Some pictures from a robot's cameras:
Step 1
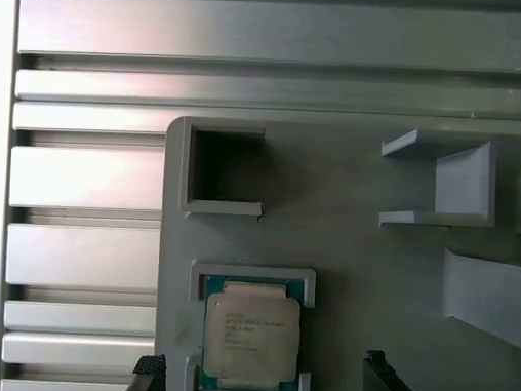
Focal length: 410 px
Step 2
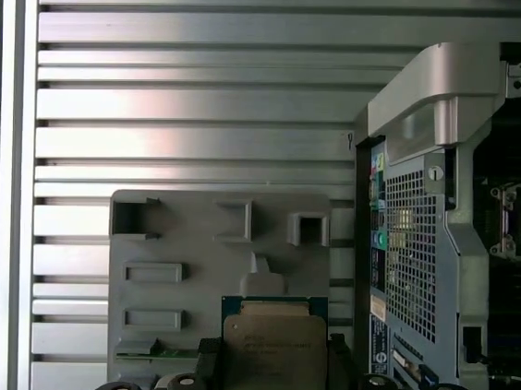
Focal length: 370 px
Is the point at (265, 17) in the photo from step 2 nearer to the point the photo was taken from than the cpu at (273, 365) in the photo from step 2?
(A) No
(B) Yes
(A) No
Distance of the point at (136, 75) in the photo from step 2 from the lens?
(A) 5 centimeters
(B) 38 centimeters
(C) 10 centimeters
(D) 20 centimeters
(B) 38 centimeters
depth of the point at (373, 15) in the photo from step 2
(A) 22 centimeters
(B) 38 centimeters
(B) 38 centimeters
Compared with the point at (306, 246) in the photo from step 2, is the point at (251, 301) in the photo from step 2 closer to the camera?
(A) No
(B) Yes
(B) Yes
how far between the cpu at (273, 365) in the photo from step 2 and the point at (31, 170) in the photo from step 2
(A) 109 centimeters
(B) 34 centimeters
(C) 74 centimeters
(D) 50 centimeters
(B) 34 centimeters
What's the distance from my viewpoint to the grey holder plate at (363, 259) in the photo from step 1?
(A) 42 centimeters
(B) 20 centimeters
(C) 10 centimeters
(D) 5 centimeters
(B) 20 centimeters
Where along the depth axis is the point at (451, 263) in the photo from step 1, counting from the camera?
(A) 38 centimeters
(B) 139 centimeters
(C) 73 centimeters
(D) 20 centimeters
(D) 20 centimeters
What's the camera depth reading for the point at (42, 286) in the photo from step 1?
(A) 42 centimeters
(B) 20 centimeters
(B) 20 centimeters
